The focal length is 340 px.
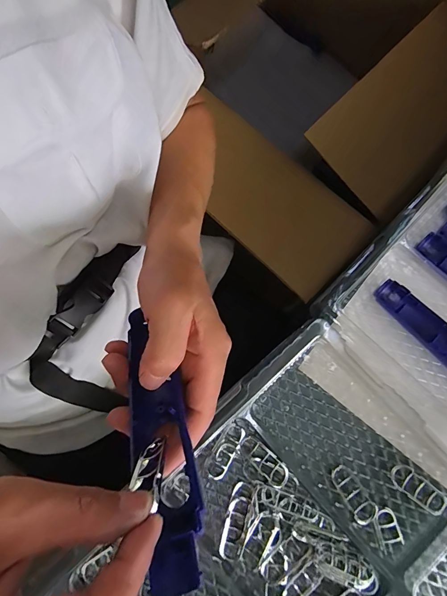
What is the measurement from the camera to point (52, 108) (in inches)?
8.70

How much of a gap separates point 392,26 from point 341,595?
0.893m

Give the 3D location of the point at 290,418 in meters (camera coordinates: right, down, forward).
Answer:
(0.066, 0.119, 0.340)

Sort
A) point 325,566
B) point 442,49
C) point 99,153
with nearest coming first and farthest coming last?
point 99,153 → point 325,566 → point 442,49

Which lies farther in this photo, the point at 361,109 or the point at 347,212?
the point at 361,109

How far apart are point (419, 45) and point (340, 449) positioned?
2.401ft

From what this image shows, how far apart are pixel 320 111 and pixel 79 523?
0.881m

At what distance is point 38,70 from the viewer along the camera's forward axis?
0.204 m

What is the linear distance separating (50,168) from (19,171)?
20 millimetres

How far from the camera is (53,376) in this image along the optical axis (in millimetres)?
331

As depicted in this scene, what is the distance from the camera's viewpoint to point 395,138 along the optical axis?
78.2cm

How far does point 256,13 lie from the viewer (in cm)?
77.4

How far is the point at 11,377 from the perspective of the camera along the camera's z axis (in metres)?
0.320

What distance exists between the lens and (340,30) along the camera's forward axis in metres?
0.744

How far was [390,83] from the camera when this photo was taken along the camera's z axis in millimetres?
728

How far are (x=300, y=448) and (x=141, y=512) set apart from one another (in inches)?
8.19

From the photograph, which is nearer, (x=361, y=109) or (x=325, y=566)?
(x=325, y=566)

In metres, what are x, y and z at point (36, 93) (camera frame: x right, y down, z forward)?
(-0.115, -0.125, 0.212)

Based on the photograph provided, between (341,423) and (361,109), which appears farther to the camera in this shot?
(361,109)

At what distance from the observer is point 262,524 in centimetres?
31.4

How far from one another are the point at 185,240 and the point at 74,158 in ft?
0.325

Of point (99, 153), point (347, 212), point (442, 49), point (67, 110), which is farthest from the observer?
point (442, 49)

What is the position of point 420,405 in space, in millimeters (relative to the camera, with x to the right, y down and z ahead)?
(189, 103, 331)
